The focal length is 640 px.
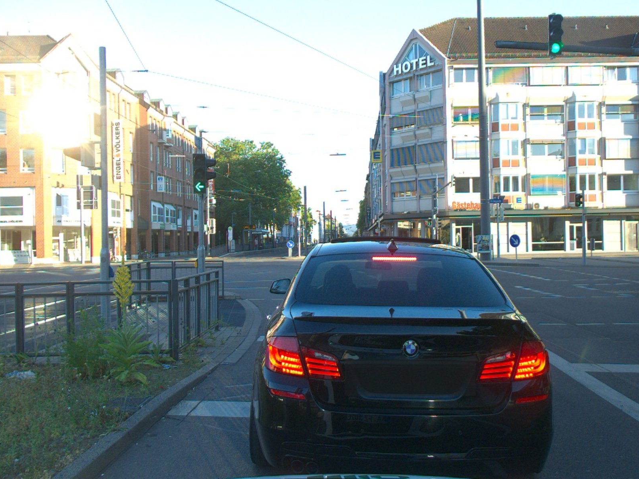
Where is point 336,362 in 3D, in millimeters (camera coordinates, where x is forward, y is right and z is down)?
(3459, 91, 630)

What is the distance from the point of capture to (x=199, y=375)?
6.98 m

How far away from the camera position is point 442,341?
3222 millimetres

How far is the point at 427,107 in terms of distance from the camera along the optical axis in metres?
57.7

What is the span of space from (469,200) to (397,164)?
7.71 metres

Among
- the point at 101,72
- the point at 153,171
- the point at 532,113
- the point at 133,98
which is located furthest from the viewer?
the point at 153,171

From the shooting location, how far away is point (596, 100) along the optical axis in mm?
56723

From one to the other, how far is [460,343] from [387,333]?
38cm

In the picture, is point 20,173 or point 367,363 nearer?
point 367,363

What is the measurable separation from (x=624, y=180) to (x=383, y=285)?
63165 millimetres

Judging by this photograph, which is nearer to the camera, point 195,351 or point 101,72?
point 195,351

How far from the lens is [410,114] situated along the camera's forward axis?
2336 inches

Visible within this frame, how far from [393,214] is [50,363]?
53.3 metres

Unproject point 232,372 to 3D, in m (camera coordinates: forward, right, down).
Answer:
(7.20, -0.96, 1.41)

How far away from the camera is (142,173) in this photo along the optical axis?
75.2 m

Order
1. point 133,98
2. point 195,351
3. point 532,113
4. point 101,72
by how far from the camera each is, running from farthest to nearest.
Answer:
point 133,98, point 532,113, point 101,72, point 195,351

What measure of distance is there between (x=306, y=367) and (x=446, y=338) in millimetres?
783

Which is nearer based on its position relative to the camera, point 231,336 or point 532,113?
point 231,336

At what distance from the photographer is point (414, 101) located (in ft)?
193

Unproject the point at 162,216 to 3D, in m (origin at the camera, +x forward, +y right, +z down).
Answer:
(78.18, -19.02, -2.63)

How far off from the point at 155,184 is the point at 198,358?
7219cm

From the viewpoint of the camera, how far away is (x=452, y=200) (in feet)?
185

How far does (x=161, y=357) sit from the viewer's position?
7.80 meters
